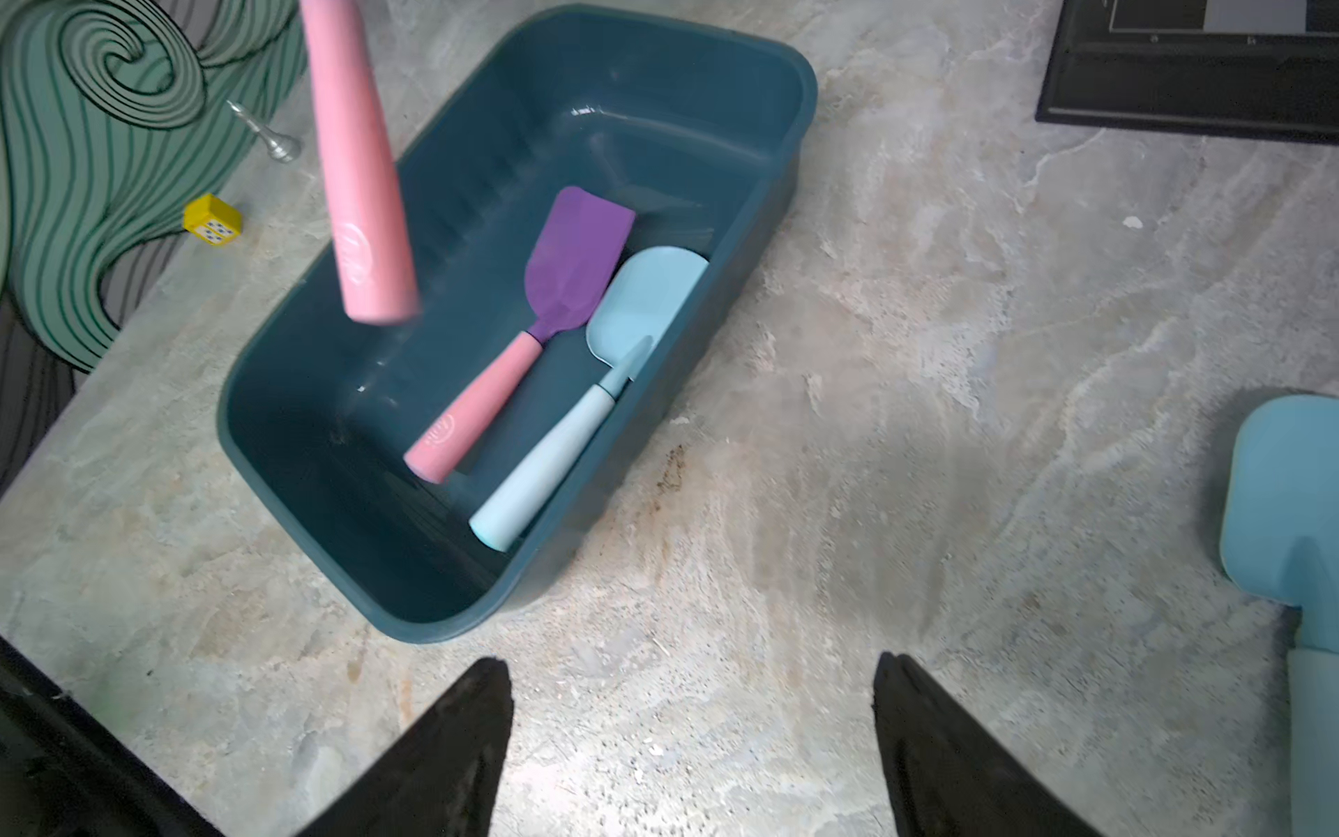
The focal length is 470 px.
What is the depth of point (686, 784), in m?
0.218
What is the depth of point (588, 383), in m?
0.290
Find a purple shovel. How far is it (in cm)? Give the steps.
Location: (583, 236)
Edges: (441, 481), (606, 200)
Apparent size = sqrt((606 - 441)^2 + (481 - 200)^2) = 326 px
Actual size ≈ 19.2 cm
Distance = focal length * actual size / apparent size = 470 * 19.2 / 326 = 27.7 cm
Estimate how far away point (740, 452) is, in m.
0.262
